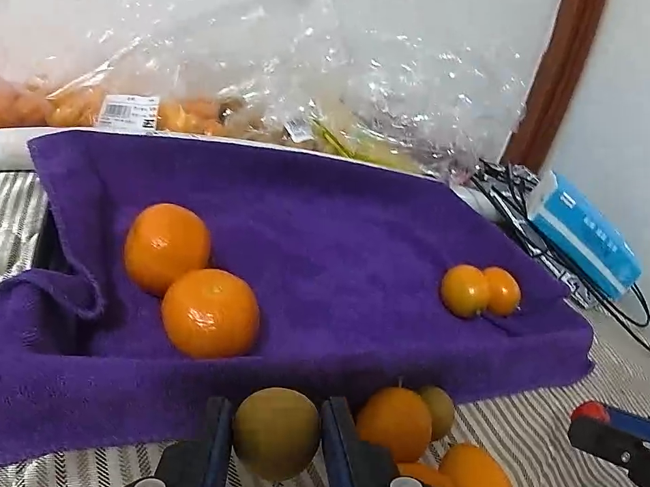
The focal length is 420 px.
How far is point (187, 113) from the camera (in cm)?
33.5
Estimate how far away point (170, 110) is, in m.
0.327
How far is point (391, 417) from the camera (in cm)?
15.3
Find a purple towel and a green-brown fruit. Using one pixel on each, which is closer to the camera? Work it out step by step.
Purple towel: pixel (317, 211), depth: about 31.6 cm
Green-brown fruit: pixel (276, 431), depth: about 11.3 cm
Depths: 11.3 < 31.6
Answer: green-brown fruit
